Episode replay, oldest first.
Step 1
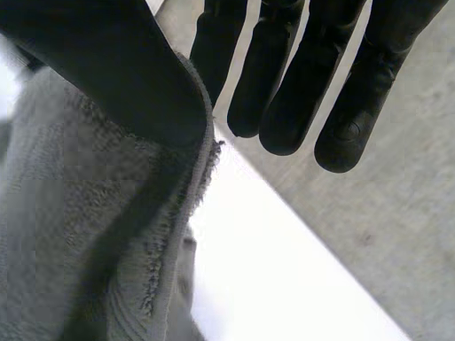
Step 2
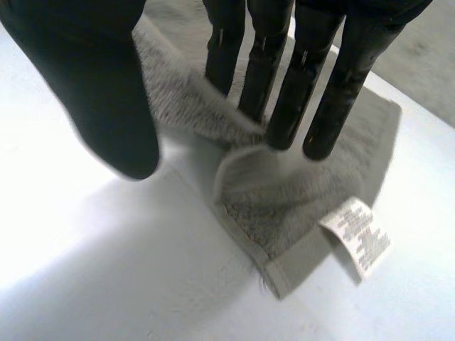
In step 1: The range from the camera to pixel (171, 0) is 93 cm.
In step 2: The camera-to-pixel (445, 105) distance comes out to 51 cm.
